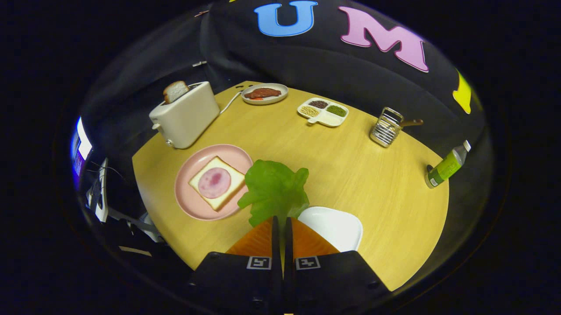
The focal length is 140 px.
Determine the distance from the white tray seen at (337,227) to the bread seen at (217,183).
I get 10.1 inches.
Determine the distance from the toaster seen at (186,116) to the pink plate seen at (188,201).
I get 10.6 inches.
Determine the distance from the table seen at (372,175) to the point at (339,148).
I get 4.8 inches.
Determine the distance from the point at (188,142) to the point at (215,171).
I get 7.5 inches.
Determine the distance from the point at (179,128) to the point at (330,211).
I get 17.6 inches.
Determine the distance from the point at (209,70) to the point at (265,258).
I get 46.8 inches.
